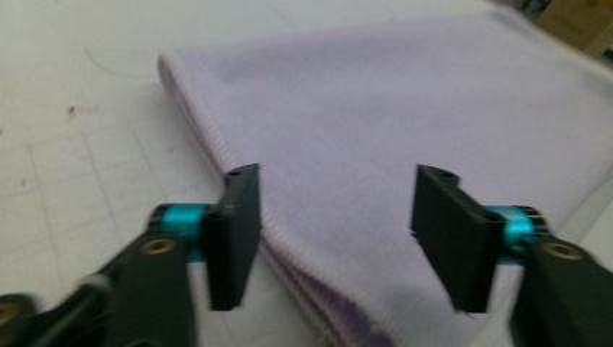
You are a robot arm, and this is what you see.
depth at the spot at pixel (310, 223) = 121 mm
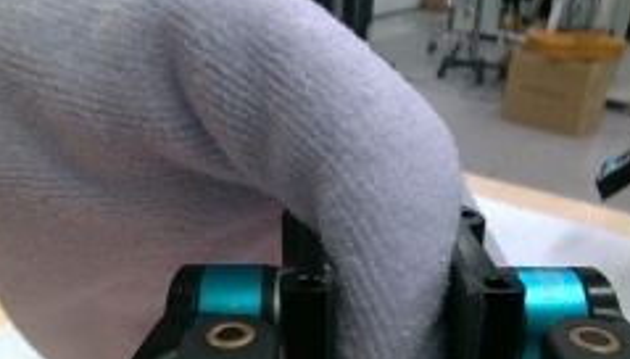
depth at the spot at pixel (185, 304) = 77 mm
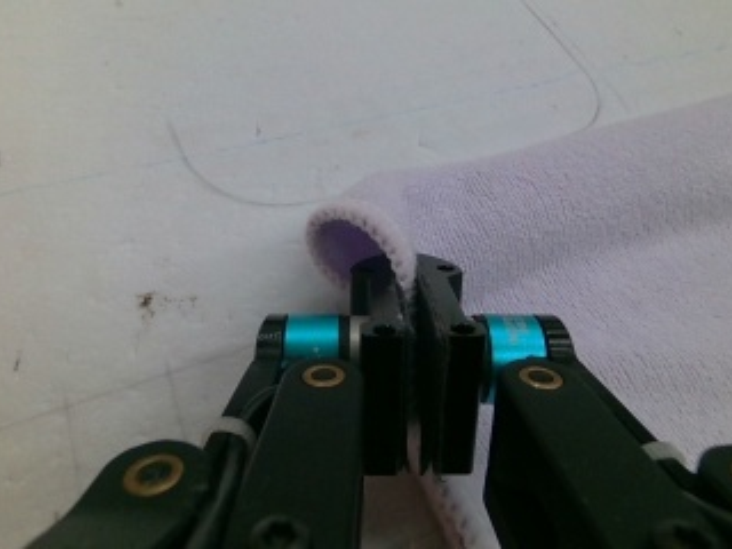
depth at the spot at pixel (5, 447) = 90 mm
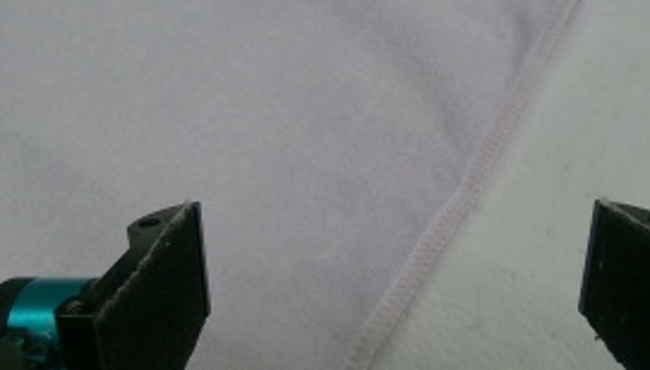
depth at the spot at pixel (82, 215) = 182 mm
